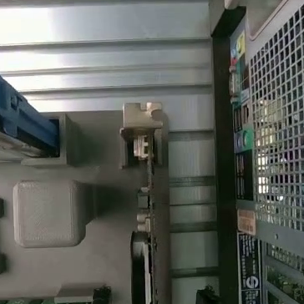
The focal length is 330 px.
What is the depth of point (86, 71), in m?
0.28
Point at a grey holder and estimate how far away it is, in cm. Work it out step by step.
Location: (53, 213)
Opposite edges: (53, 180), (53, 246)
Size in pixels = 246 - 180 = 66 px
True size ≈ 2.8 cm
Depth = focal length · true size / size in pixels = 330 · 2.8 / 66 = 14.0 cm
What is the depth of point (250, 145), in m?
0.23
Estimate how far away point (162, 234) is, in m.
0.28
